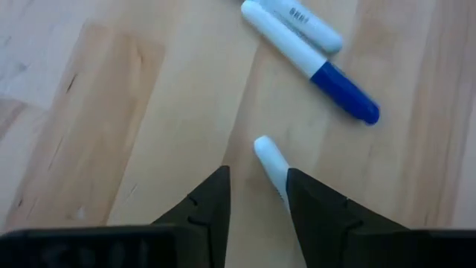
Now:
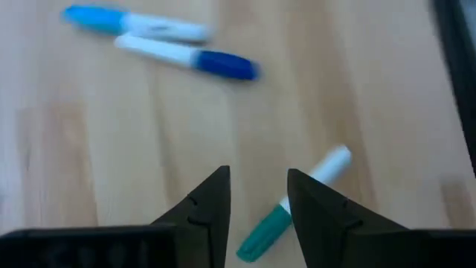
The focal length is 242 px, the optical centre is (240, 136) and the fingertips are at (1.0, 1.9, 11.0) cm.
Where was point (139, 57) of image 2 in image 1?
[256, 34]
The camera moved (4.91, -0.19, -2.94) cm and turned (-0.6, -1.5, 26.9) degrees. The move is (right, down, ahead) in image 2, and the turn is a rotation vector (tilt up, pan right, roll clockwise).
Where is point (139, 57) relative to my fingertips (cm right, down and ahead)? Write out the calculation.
Match in image 1: (256, 34)
Lens distortion: small
With the camera's turn undone = (256, 34) rotated by (0.6, 1.5, -26.9) degrees = (214, 34)
Disparity in x = 214 − 139 = 75 px
Pixels from centre = 214 − 240 = -26 px
Depth = (focal length × move right − pixels from centre × move ahead) ÷ disparity = (242 × 4.91 − (-26) × (-2.94)) ÷ 75 = (1188.22 − 76.44) ÷ 75 = 1111.78 ÷ 75 = 14.8 cm
Right of the camera = (x − centre x) × depth ÷ focal length = (139 − 240) × 14.8 ÷ 242 = -6.2 cm
Down from the camera = (y − centre y) × depth ÷ focal length = (57 − 136) × 14.8 ÷ 242 = -4.8 cm
From the fingertips = (right, down, depth) − fingertips = (-6.2, -4.8, 14.8) − (1.0, 1.9, 11.0) = (-7.2, -6.7, 3.8) cm
If I closed now, would that point be between the fingertips? no
